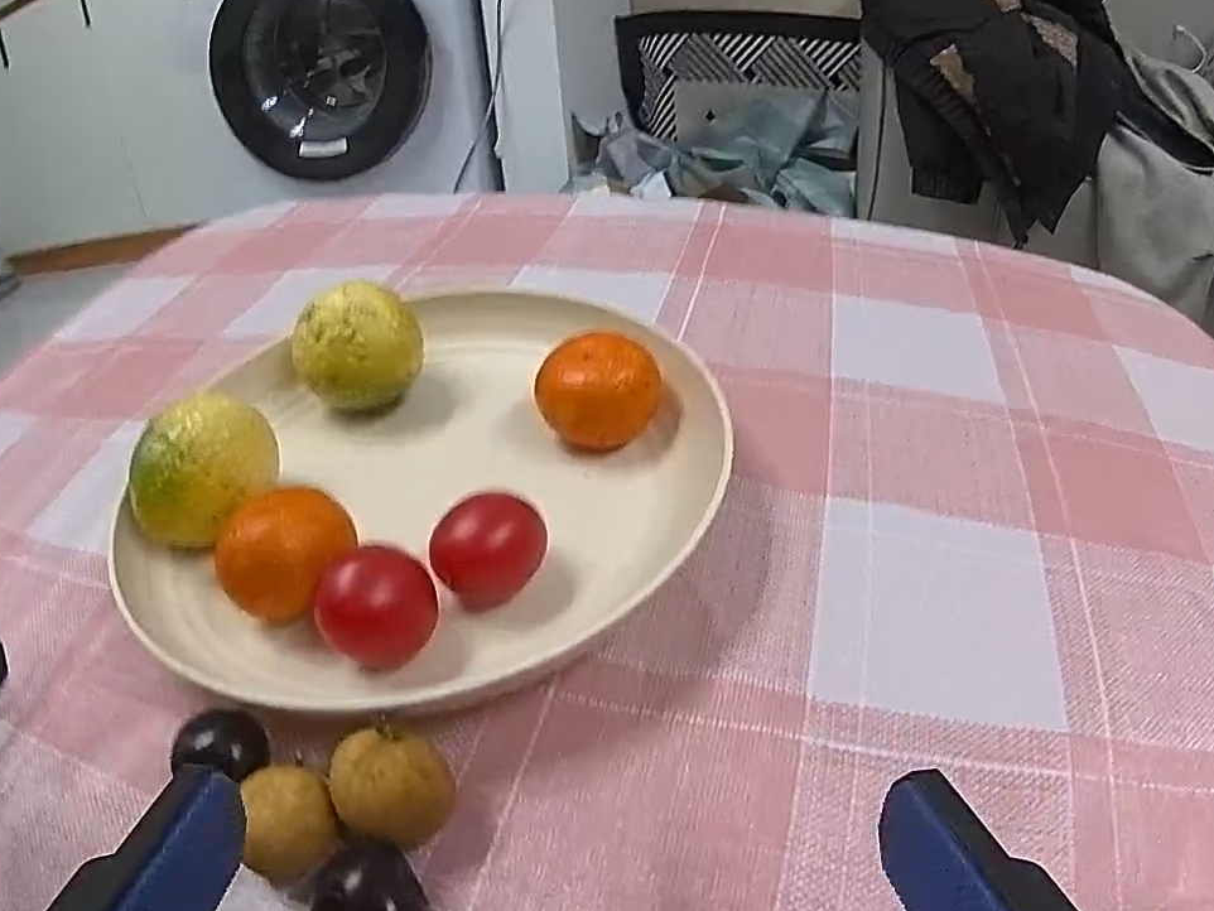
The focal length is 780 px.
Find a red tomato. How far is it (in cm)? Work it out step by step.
Pixel: (487, 543)
Opposite edges: (446, 586), (533, 508)
Span in pixels = sqrt((533 - 446)^2 + (586 - 508)^2) = 117 px
Physical span: about 3.0 cm
Depth = focal length * physical span / span in pixels = 780 * 3.0 / 117 = 20.0 cm
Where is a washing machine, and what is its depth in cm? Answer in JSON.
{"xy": [333, 19], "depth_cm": 120.1}
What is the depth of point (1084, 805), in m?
0.152
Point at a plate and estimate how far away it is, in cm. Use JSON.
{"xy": [627, 515], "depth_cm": 23.1}
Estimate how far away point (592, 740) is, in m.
0.183
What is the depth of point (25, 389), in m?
0.354
